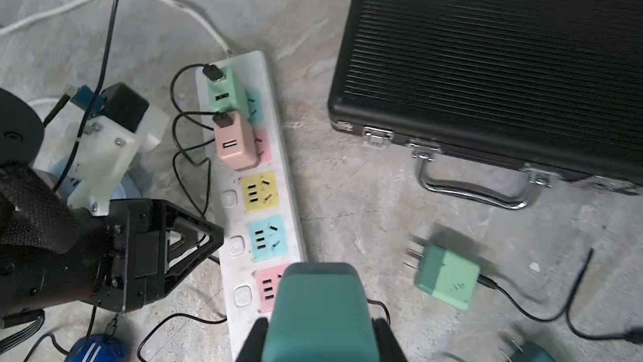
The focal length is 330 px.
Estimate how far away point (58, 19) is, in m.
0.422
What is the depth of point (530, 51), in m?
0.292
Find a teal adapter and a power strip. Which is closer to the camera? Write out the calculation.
Teal adapter: at (314, 299), depth ≈ 8.3 cm
Power strip: at (232, 216), depth ≈ 31.1 cm
Comparison: 8.3 < 31.1
Closer: teal adapter
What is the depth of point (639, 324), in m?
0.291
